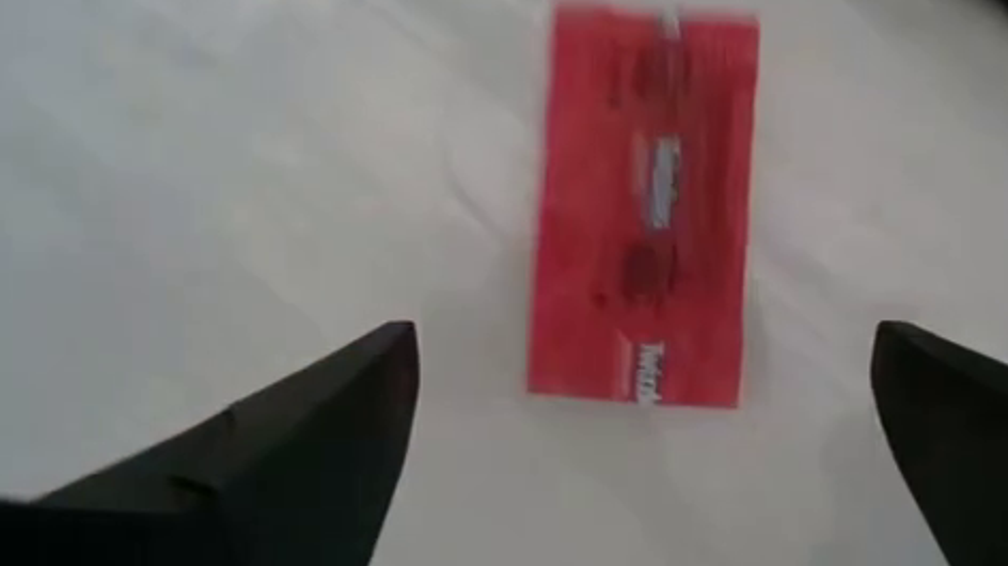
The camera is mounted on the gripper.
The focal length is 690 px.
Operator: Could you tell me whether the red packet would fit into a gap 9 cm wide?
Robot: yes
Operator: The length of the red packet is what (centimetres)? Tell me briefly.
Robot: Roughly 11.6 cm.
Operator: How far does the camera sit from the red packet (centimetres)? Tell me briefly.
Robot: 20.0 cm from the camera.
